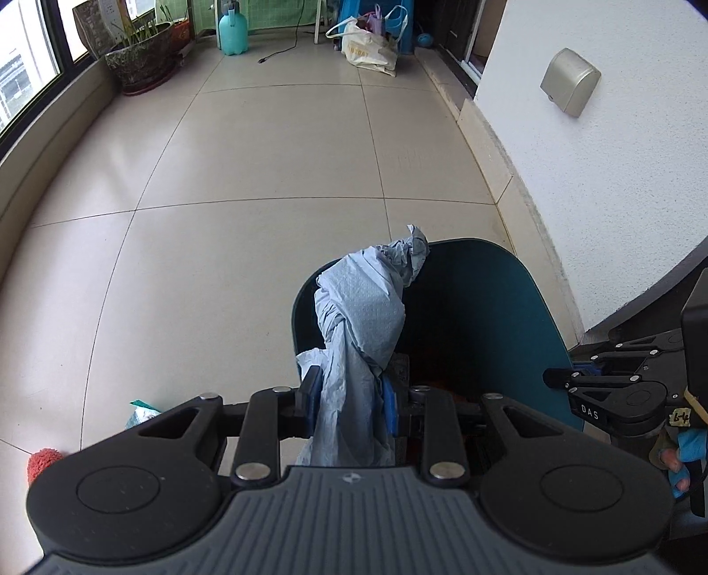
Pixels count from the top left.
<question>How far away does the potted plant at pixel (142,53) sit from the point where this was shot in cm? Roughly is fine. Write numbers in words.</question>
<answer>Seventy-nine centimetres.</answer>
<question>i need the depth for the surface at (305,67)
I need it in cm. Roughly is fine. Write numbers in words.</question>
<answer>One hundred two centimetres.</answer>
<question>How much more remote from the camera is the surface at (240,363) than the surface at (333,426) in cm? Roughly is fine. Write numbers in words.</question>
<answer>Thirty-eight centimetres.</answer>
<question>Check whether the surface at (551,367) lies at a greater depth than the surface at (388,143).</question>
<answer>No.</answer>
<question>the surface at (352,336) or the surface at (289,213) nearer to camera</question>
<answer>The surface at (352,336).</answer>
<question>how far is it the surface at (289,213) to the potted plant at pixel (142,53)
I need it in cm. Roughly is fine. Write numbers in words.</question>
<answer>One hundred one centimetres.</answer>
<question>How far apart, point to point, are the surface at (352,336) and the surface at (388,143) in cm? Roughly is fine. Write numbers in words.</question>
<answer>Seventy-nine centimetres.</answer>
